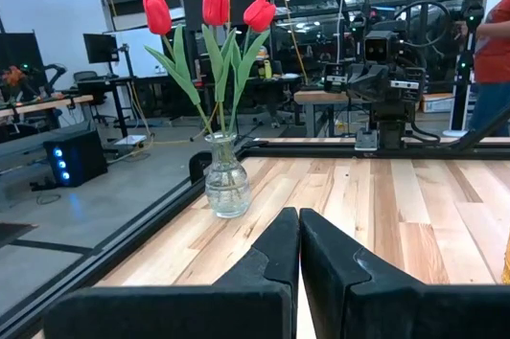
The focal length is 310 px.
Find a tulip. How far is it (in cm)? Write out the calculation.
Pixel: (155, 11)
Endpoints: (147, 17), (169, 12)
Apparent size = sqrt((169 - 147)**2 + (17 - 12)**2) = 23 px
Actual size ~ 2.9 cm
Distance = focal length * actual size / apparent size = 310 * 2.9 / 23 = 39.1 cm
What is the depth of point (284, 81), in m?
4.280
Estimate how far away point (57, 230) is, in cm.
233.8
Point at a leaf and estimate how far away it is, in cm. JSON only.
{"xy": [185, 84], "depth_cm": 43.8}
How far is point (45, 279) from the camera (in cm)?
178.8
